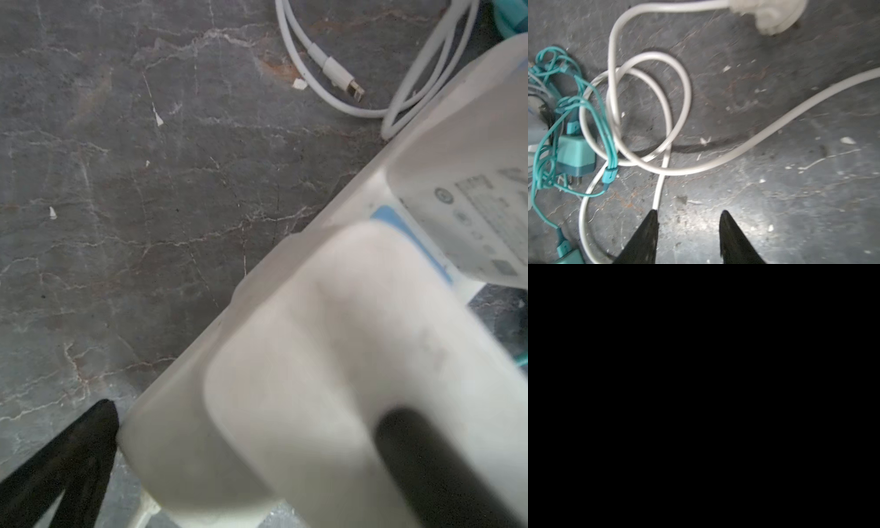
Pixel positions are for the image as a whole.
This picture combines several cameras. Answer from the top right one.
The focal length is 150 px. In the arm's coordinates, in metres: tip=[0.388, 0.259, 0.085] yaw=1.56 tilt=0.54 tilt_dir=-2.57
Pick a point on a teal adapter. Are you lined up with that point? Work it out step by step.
Teal adapter: at (576, 155)
Where the gripper would land: (708, 178)
Offset right in the picture: about -0.167 m
Offset up in the picture: about 0.020 m
Picture right, in the arm's axes = (cos(yaw), sin(yaw)) = (cos(1.56), sin(1.56)) = (0.011, 1.000)
Picture up, in the arm's axes = (-sin(yaw), cos(yaw)) = (-1.000, 0.011)
Move = offset right * picture right + offset up * picture up = -0.167 * (0.011, 1.000) + 0.020 * (-1.000, 0.011) = (-0.022, -0.167) m
Goal = tip + move = (0.388, 0.259) + (-0.022, -0.167) = (0.366, 0.092) m
Length of the move = sqrt((-0.022)^2 + (-0.167)^2) = 0.168 m
Lined up (within 0.02 m)? 0.168 >= 0.02, so no
